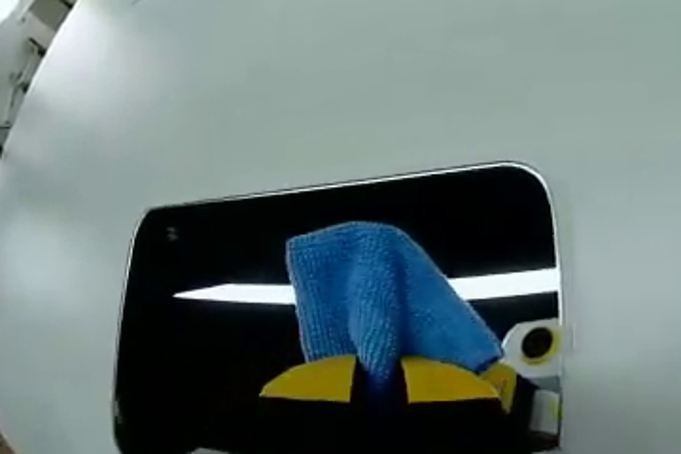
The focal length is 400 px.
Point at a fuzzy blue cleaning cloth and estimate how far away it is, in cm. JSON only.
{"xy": [375, 297], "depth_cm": 10.5}
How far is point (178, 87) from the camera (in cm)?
26.0
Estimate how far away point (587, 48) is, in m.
0.144
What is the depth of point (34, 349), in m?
0.236
